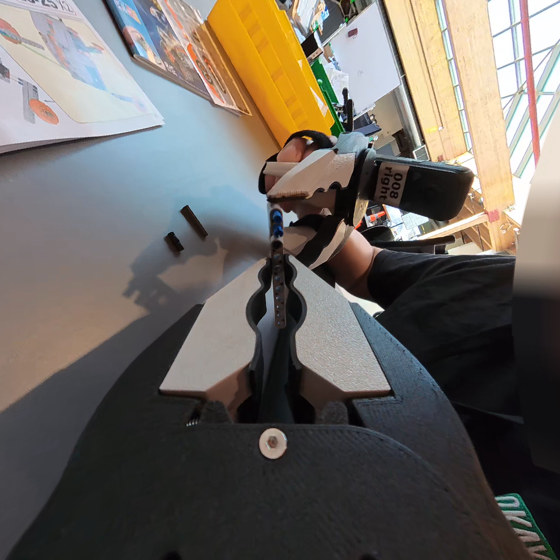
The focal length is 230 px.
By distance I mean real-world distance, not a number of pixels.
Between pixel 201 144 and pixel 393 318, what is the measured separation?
348 mm

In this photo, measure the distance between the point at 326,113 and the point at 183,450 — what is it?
0.729 meters

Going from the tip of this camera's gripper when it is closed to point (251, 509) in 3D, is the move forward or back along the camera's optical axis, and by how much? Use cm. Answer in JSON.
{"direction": "back", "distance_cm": 11.1}

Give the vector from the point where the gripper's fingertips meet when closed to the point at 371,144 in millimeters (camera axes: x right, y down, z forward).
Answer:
(86, -111, 66)

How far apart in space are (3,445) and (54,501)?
7.9cm

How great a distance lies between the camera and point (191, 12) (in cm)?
35.9

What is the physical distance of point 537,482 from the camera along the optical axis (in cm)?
19.2

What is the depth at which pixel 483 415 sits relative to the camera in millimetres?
231

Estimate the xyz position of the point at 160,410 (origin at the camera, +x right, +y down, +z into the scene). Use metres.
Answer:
(-0.031, 0.033, 0.060)

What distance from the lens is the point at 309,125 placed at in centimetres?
46.1

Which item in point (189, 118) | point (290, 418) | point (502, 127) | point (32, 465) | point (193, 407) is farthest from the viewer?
point (502, 127)

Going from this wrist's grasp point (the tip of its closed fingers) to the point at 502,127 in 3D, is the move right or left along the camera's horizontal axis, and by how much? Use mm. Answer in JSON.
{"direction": "right", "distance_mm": 4530}

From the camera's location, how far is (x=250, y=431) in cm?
5.2

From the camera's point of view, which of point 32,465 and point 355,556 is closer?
point 355,556

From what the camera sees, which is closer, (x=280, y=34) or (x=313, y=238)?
(x=313, y=238)

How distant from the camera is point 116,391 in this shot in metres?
0.064

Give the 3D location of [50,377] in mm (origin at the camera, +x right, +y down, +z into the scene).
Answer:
(-104, 44, 107)

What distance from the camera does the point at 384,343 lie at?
0.255 ft

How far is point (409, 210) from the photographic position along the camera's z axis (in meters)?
0.231

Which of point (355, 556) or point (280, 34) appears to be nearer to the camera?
point (355, 556)

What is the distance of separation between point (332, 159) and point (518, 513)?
298 millimetres

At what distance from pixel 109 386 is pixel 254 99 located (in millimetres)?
532

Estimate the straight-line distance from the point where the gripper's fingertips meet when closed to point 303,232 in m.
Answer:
0.076

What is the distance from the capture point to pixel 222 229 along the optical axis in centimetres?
24.7

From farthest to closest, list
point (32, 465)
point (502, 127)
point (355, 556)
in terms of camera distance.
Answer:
point (502, 127)
point (32, 465)
point (355, 556)

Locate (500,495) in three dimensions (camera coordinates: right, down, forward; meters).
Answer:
(0.184, 0.179, 0.195)

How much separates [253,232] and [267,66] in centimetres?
34.6
